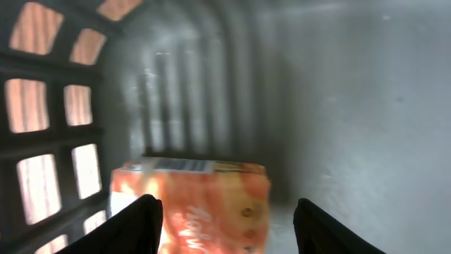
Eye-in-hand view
[INFO] end effector lateral offset to the orange packet at <204, 204>: Left: 1cm
